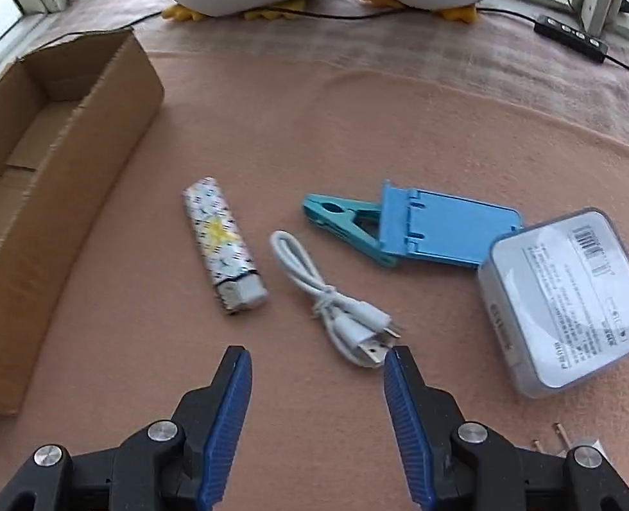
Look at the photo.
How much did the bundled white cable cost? Can't tell from the photo
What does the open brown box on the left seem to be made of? Cardboard
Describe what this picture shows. A black gripper with blue pads is in front of a pinkish-brown cloth holding a patterned lighter-like item, a bundled white cable, a blue and teal clip, a clear-edged case with a white label and an open brown box.
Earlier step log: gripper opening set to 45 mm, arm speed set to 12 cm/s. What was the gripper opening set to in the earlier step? The gripper opening was set to 45 mm.
farther from camera: the surface at <402, 81> or the teal clip near <347, 220>? Use a full sentence. Of the surface at <402, 81> and the teal clip near <347, 220>, the more distant from the viewpoint is the surface at <402, 81>.
What distance is the grey square case near <568, 300> from the camera at? Use a full sentence. Measured from the camera, the grey square case near <568, 300> is 0.138 meters away.
